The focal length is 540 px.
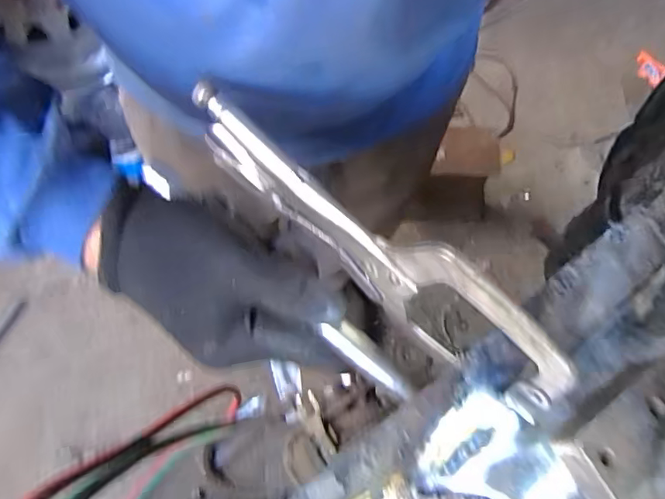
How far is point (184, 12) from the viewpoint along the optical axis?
309 millimetres

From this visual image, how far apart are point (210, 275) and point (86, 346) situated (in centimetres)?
119.8

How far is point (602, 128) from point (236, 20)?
1510 millimetres

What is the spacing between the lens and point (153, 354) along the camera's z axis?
4.298 feet

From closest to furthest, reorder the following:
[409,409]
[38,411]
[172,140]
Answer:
[409,409] → [172,140] → [38,411]

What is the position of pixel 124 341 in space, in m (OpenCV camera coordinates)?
(-0.519, 0.229, 1.340)

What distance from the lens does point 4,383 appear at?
1287mm

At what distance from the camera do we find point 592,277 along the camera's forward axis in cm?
31.8

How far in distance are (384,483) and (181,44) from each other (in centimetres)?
27.9

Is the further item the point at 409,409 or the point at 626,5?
the point at 626,5

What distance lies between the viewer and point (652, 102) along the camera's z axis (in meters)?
0.71

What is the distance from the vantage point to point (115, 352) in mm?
1322

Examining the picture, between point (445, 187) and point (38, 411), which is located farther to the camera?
point (445, 187)

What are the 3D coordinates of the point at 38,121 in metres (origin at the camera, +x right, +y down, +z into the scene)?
(-0.163, -0.071, 0.297)

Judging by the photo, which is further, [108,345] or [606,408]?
[108,345]

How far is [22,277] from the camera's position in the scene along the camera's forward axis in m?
1.40

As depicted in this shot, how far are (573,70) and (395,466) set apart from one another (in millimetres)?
1683

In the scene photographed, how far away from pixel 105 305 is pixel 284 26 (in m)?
1.23

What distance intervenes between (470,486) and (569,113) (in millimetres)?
1542

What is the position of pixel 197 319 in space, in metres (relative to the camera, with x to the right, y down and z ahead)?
(-0.073, 0.038, 0.289)

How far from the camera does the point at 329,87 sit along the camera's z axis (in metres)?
0.37

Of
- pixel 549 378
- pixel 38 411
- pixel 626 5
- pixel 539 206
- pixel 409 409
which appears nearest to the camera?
pixel 549 378

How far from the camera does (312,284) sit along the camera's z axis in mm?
297
